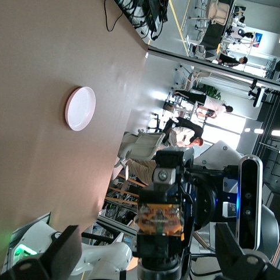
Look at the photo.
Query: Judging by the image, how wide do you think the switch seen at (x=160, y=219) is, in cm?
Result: 3.0
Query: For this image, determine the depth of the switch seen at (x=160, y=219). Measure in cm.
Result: 22.2
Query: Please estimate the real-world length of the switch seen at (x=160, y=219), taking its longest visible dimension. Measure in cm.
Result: 4.2
